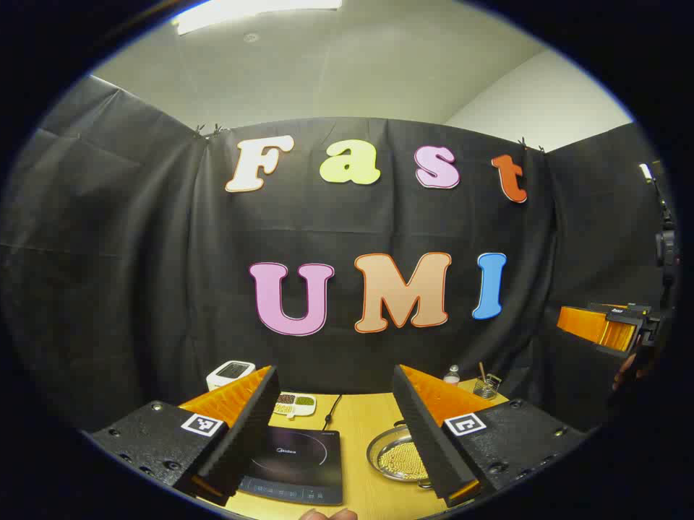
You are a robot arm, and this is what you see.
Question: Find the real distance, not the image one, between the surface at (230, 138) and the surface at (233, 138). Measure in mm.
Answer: 14 millimeters

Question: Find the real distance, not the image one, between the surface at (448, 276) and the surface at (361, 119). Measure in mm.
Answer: 861 millimeters

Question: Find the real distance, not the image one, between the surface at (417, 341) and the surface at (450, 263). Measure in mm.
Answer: 364 millimeters

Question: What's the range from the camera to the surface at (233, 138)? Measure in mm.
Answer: 868 millimeters

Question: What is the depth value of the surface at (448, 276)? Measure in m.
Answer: 0.823 meters

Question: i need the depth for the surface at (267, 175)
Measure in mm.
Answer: 846 millimeters

